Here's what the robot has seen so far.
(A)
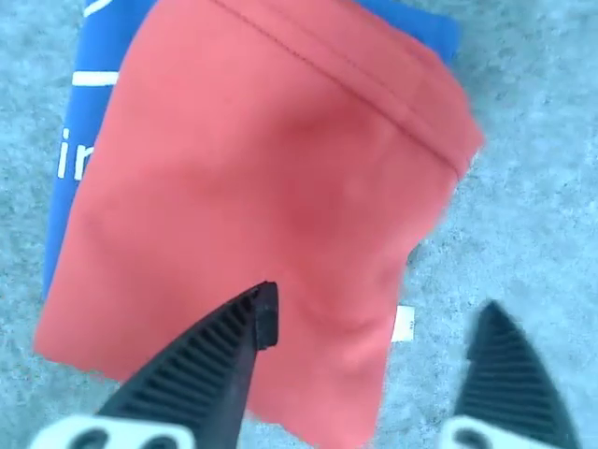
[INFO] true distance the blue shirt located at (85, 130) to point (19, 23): 2.2 in
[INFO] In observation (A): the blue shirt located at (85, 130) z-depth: 6.1 in
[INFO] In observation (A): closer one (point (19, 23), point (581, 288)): Point (19, 23)
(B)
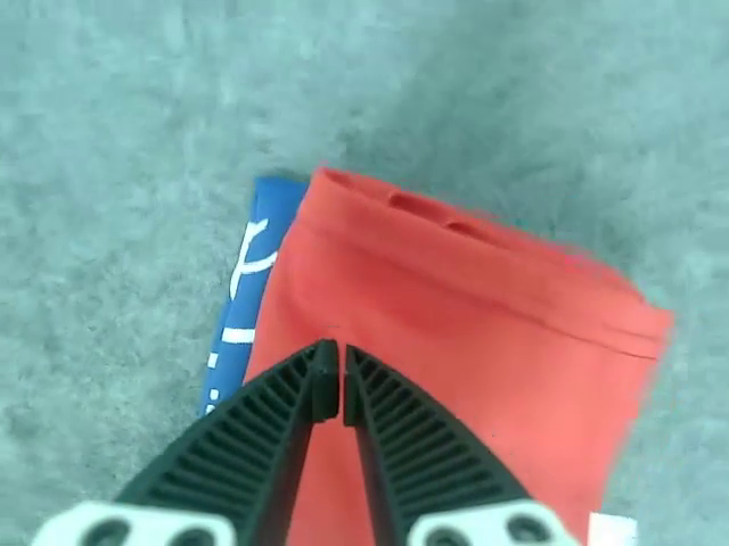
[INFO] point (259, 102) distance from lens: 7.4 in
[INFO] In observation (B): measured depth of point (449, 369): 6.6 in
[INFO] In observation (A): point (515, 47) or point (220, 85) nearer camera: Point (220, 85)
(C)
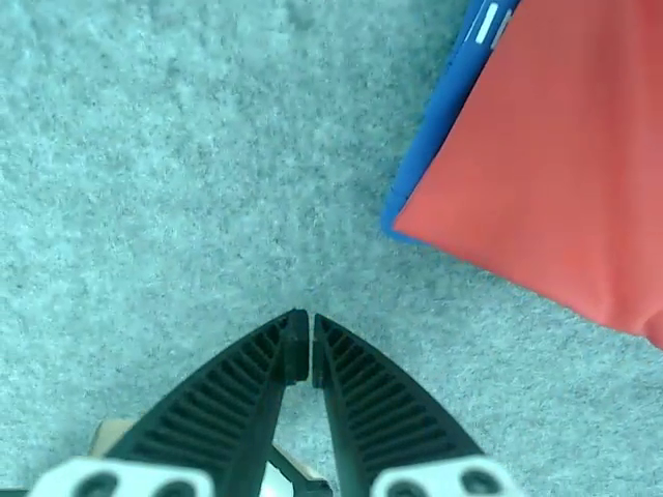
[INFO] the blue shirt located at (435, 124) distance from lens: 6.8 in
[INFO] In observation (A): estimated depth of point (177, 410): 3.2 in
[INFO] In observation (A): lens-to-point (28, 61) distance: 6.6 in
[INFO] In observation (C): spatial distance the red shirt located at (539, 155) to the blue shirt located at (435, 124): 1.5 in
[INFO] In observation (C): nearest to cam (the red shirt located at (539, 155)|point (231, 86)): The red shirt located at (539, 155)
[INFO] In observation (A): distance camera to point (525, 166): 8.3 in
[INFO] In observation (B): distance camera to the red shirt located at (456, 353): 6.5 in
